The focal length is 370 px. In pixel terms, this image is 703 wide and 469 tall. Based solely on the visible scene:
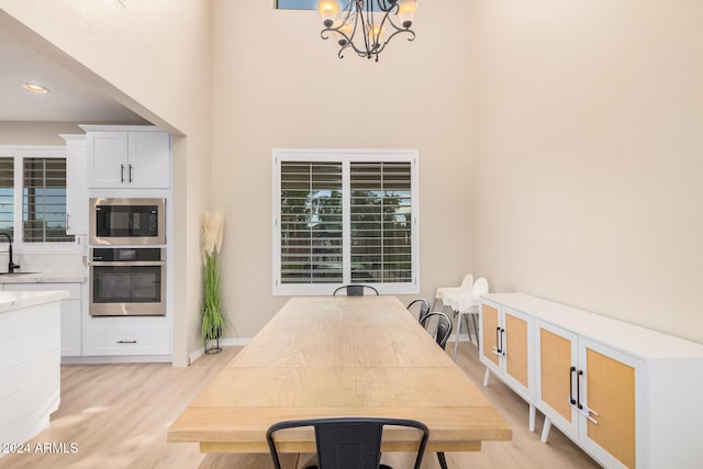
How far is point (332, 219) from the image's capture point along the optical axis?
171 inches

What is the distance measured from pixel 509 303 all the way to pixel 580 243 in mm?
635

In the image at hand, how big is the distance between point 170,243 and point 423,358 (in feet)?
9.80

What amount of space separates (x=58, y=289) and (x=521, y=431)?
13.6ft

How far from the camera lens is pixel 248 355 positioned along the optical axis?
5.20ft

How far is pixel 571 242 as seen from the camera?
102 inches

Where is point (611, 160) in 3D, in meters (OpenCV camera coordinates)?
(1.57, -0.45, 2.22)

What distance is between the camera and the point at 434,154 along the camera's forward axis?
4.39 meters

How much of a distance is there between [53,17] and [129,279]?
2.44 m

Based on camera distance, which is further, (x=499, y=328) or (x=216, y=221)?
(x=216, y=221)

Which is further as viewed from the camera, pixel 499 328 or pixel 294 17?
pixel 294 17

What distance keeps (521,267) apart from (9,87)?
4.81 meters

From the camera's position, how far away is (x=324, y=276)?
4.34m

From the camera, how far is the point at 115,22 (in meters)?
2.38

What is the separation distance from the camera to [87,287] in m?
3.58

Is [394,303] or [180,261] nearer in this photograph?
[394,303]

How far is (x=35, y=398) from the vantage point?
2311 mm

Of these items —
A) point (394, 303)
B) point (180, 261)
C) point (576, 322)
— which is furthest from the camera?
point (180, 261)

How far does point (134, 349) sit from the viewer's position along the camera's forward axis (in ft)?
11.8

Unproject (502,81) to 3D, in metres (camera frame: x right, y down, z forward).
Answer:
(1.50, -1.52, 3.65)

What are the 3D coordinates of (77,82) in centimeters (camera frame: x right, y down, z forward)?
(-234, -129, 313)

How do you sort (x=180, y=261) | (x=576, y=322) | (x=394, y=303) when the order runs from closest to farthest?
(x=576, y=322) → (x=394, y=303) → (x=180, y=261)

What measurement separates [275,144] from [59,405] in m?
3.10
